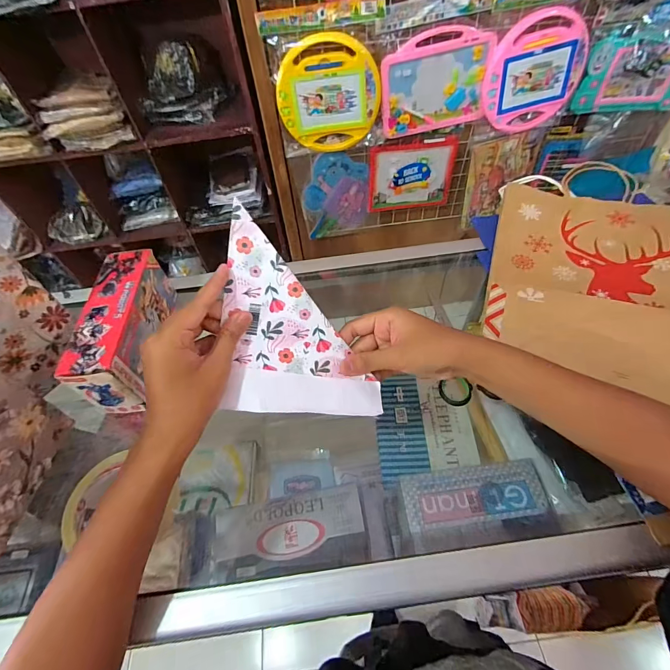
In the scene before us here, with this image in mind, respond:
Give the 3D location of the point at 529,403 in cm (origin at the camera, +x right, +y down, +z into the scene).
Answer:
(15.8, 5.6, 28.9)

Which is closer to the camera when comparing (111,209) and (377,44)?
(377,44)

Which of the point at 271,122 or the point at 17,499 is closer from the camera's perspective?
the point at 17,499

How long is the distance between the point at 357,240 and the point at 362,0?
0.71 m

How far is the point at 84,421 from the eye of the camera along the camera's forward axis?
0.60m

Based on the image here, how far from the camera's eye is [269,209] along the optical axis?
4.285 feet

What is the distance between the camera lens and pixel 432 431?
555 mm

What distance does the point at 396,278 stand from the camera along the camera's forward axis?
1456 mm

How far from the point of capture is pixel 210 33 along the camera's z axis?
3.740 feet

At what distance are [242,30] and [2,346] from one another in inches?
37.29

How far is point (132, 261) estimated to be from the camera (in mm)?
400

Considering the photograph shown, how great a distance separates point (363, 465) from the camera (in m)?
0.71

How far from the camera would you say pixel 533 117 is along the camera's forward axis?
3.486ft

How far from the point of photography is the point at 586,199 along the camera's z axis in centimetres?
49.8

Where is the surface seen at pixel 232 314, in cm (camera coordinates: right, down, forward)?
(-8.5, -1.7, 29.3)

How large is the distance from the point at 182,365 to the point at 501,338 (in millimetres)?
309

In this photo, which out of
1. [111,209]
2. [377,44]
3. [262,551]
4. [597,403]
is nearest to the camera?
[597,403]

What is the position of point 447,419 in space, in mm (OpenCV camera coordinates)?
(178, 135, 566)

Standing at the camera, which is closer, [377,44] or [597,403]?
[597,403]

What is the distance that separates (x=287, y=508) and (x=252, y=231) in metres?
0.32

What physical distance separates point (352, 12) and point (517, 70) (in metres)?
0.47

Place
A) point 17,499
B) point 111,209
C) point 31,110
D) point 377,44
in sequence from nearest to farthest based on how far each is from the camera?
point 17,499
point 377,44
point 31,110
point 111,209

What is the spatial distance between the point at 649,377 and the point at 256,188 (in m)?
1.25
